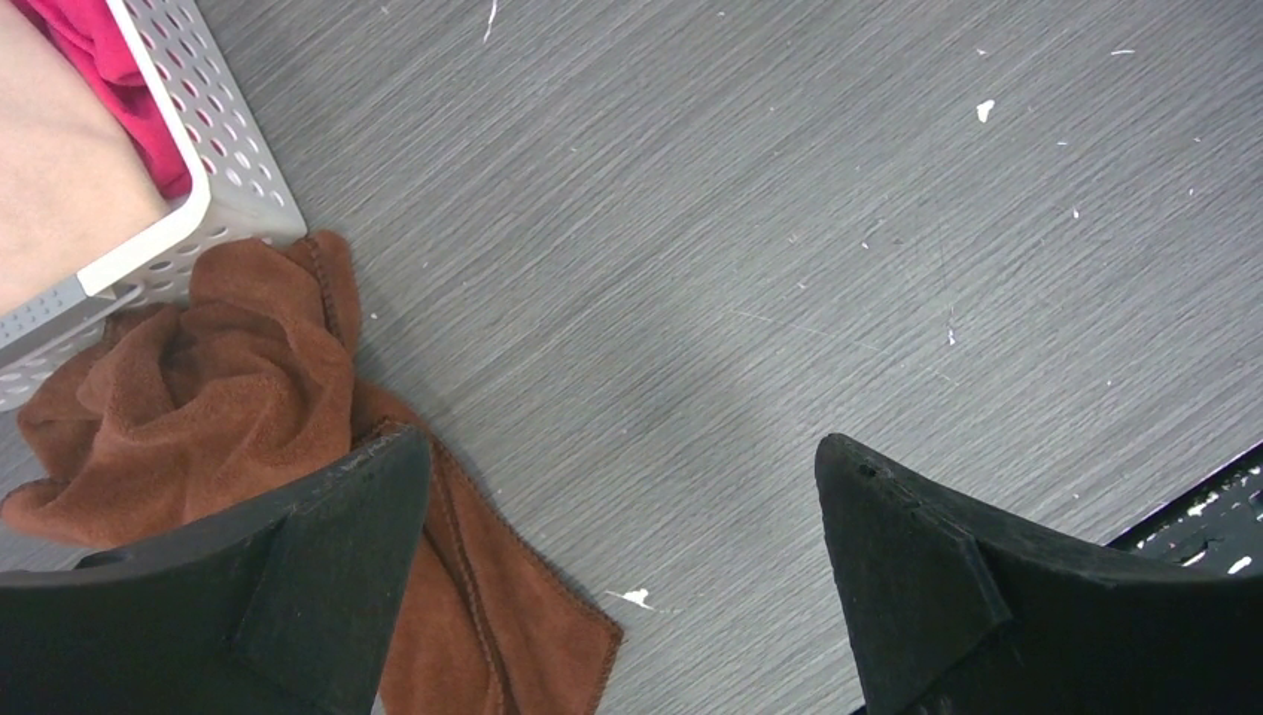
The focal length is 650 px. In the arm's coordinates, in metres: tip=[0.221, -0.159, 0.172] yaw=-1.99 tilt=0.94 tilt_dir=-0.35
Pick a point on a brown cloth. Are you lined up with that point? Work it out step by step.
Brown cloth: at (212, 402)
Where the gripper would land if lowered straight down: (657, 420)
Gap right in the picture ≈ -0.172 m
Gap up in the picture ≈ 0.009 m
Picture right, in the arm's axes = (cos(yaw), sin(yaw)) = (cos(-1.99), sin(-1.99)) = (-0.407, -0.913)
Picture up, in the arm's axes = (-sin(yaw), cos(yaw)) = (0.913, -0.407)
Move = gap right × picture right + gap up × picture up = -0.172 × (-0.407, -0.913) + 0.009 × (0.913, -0.407) = (0.078, 0.153) m
Goal = tip + move = (0.221, -0.159) + (0.078, 0.153) = (0.299, -0.006) m
Length of the move = √(0.078² + 0.153²) = 0.172 m
Lined up (within 0.02 m)? 0.172 ≥ 0.02, so no
